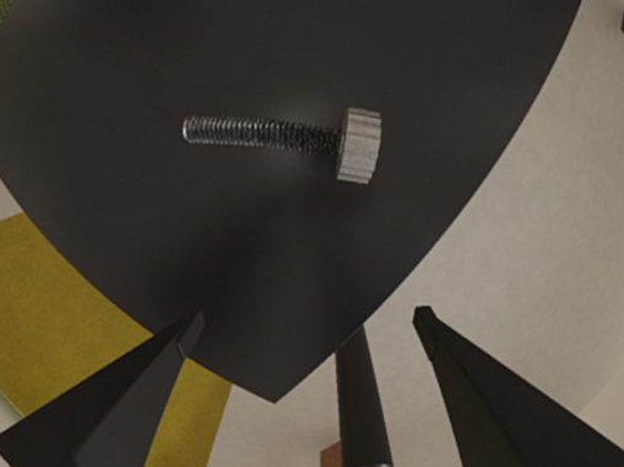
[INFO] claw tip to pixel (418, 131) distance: 0.158 m.
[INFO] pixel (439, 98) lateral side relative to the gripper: Right.
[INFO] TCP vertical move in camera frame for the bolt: Up.
